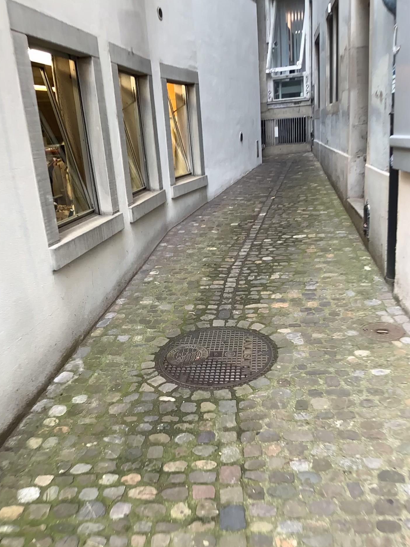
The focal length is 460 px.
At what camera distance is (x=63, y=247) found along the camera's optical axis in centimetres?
292

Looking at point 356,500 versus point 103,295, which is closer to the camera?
point 356,500

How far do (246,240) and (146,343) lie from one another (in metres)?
2.16

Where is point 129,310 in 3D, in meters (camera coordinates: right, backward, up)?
(-0.58, -3.56, -0.28)

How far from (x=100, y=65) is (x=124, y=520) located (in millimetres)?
3166

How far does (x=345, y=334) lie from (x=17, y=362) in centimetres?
192

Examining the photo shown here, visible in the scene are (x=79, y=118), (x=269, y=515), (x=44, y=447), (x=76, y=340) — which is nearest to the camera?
(x=269, y=515)

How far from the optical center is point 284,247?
4.58m

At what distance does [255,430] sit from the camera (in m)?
2.17

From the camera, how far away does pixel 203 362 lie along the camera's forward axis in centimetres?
279

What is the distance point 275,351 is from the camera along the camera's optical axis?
284 centimetres

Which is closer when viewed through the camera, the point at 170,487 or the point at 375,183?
the point at 170,487

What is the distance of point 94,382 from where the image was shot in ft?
8.83

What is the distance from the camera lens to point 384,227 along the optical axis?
135 inches

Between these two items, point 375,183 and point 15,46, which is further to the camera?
point 375,183

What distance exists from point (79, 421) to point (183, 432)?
22.0 inches

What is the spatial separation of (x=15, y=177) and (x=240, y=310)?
1.78 metres

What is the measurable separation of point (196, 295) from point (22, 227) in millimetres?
1622

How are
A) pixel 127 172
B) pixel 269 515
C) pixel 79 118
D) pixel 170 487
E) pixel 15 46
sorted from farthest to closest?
1. pixel 127 172
2. pixel 79 118
3. pixel 15 46
4. pixel 170 487
5. pixel 269 515

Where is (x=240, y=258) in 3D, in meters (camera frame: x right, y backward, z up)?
(0.34, -4.42, 0.15)

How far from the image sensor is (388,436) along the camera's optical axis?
6.73 ft

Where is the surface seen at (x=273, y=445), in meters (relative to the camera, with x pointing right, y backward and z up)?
(0.30, -2.07, -0.76)

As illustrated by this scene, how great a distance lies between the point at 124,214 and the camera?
3.91m
